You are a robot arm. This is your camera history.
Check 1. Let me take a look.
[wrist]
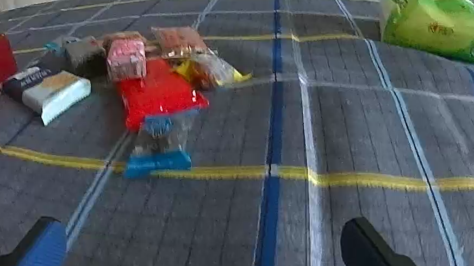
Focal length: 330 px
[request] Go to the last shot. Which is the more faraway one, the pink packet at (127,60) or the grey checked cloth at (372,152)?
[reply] pink packet
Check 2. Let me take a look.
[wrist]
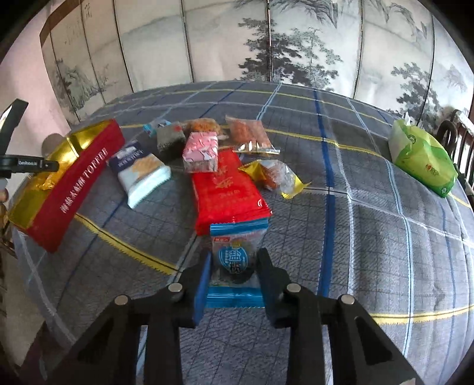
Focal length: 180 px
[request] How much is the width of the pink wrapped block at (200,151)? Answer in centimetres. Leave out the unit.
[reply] 3.3
